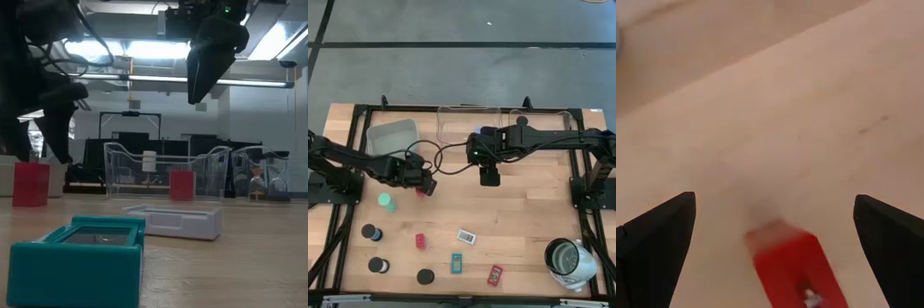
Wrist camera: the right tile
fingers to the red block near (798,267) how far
26 mm
